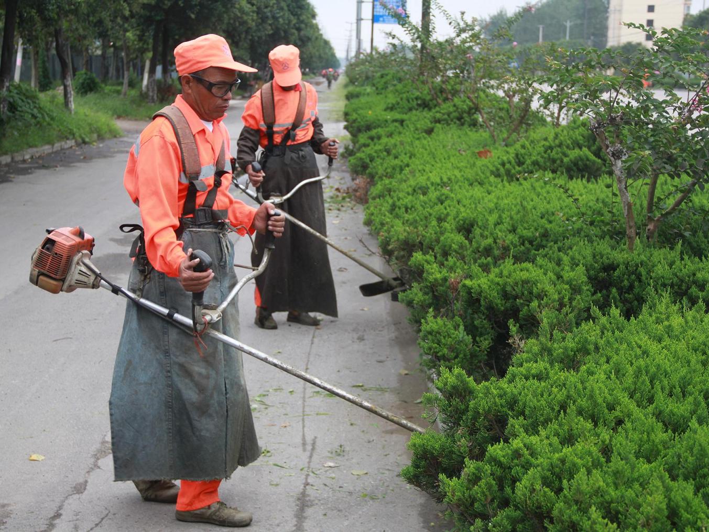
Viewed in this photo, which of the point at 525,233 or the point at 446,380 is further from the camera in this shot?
the point at 525,233

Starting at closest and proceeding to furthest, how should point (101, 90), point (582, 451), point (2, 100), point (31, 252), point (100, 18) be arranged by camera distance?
point (582, 451) → point (31, 252) → point (2, 100) → point (100, 18) → point (101, 90)

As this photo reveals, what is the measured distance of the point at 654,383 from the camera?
3104mm

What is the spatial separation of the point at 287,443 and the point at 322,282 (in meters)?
2.31

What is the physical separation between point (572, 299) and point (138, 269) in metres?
2.08

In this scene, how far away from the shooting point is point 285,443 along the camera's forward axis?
488cm

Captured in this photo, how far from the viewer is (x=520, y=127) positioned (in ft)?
35.6

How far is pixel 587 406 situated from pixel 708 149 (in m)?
2.40

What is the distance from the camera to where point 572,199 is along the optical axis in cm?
589

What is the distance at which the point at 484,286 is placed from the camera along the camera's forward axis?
4620mm

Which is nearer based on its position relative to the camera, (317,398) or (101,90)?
(317,398)

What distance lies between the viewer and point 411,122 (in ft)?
42.7

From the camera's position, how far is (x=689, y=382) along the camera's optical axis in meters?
3.12

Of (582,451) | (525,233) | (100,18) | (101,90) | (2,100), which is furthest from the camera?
(101,90)

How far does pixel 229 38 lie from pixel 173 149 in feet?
121

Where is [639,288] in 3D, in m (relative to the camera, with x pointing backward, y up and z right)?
(-4.62, -0.11, 1.41)

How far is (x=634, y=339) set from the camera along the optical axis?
3.55 meters

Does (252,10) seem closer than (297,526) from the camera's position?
No

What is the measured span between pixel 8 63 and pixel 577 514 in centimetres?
1843

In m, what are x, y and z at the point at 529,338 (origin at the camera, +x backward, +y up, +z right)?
(-4.33, -0.34, 0.81)

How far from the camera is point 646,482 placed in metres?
2.48

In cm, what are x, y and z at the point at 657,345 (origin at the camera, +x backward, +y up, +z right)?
(-347, -29, 112)

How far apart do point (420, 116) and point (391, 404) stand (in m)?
8.66
